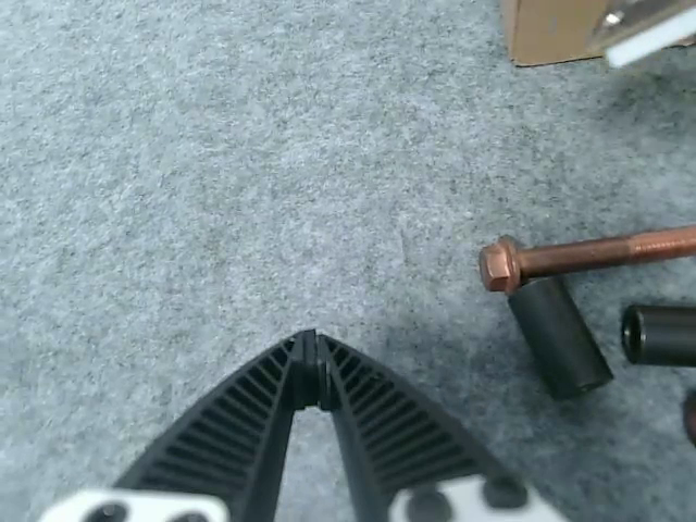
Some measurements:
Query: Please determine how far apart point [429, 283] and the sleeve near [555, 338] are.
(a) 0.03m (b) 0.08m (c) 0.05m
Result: (c)
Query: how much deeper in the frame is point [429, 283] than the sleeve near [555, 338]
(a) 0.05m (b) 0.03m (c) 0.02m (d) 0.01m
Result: (b)
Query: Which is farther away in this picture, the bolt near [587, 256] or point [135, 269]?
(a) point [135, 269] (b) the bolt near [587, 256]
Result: (a)
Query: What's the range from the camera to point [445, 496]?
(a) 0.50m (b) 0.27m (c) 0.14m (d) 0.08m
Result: (d)
